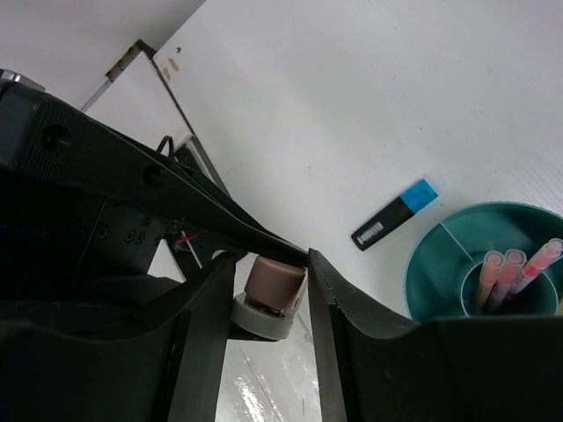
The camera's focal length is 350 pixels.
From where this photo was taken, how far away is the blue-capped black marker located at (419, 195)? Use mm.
378 mm
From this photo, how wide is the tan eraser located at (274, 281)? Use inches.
0.8 in
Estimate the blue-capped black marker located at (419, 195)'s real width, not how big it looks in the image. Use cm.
2.5 cm
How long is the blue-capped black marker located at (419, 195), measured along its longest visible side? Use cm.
10.3 cm
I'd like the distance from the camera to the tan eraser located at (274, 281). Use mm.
143 mm
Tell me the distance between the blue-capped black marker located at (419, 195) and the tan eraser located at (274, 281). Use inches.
11.2 in
